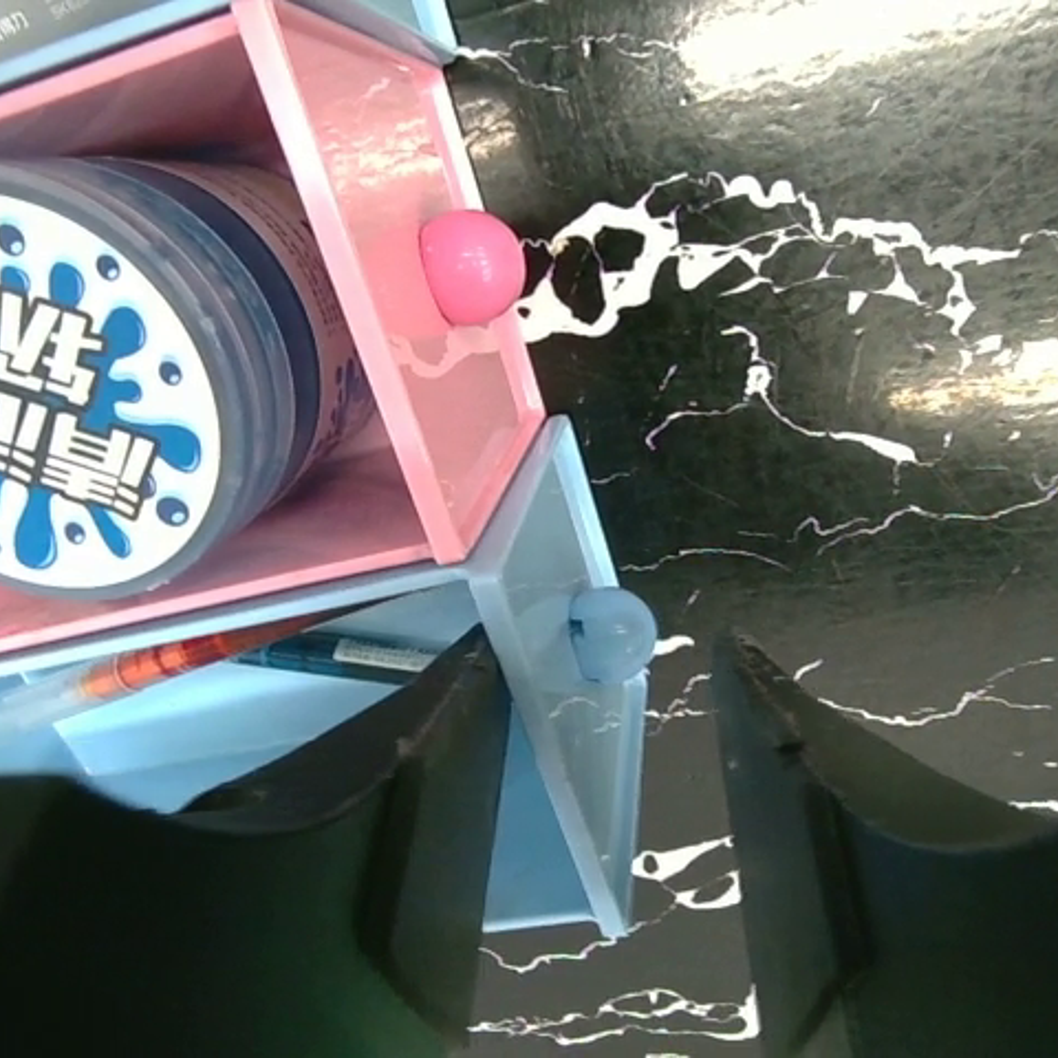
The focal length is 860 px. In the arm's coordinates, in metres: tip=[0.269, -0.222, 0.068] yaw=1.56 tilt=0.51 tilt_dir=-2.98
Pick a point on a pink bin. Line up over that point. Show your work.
Pink bin: pixel (362, 133)
Where the gripper would land: (626, 604)
Offset right in the picture: about -0.036 m
Offset up in the picture: about 0.082 m
Picture right, in the arm's axes = (cos(yaw), sin(yaw)) = (cos(1.56), sin(1.56)) = (0.011, 1.000)
Picture up, in the arm's axes = (-sin(yaw), cos(yaw)) = (-1.000, 0.011)
Move = offset right * picture right + offset up * picture up = -0.036 * (0.011, 1.000) + 0.082 * (-1.000, 0.011) = (-0.082, -0.035) m
Goal = tip + move = (0.269, -0.222) + (-0.082, -0.035) = (0.187, -0.257) m
Length of the move = sqrt((-0.082)^2 + (-0.035)^2) = 0.089 m
Lined up already (within 0.02 m)? 0.089 >= 0.02, so no
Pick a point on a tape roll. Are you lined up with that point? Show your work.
Tape roll: pixel (84, 375)
Where the gripper would land: (626, 604)
Offset right in the picture: about -0.073 m
Offset up in the picture: about 0.049 m
Picture right, in the arm's axes = (cos(yaw), sin(yaw)) = (cos(1.56), sin(1.56)) = (0.011, 1.000)
Picture up, in the arm's axes = (-sin(yaw), cos(yaw)) = (-1.000, 0.011)
Move = offset right * picture right + offset up * picture up = -0.073 * (0.011, 1.000) + 0.049 * (-1.000, 0.011) = (-0.050, -0.072) m
Goal = tip + move = (0.269, -0.222) + (-0.050, -0.072) = (0.219, -0.294) m
Length of the move = sqrt((-0.050)^2 + (-0.072)^2) = 0.088 m
Lined up (within 0.02 m)? 0.088 >= 0.02, so no
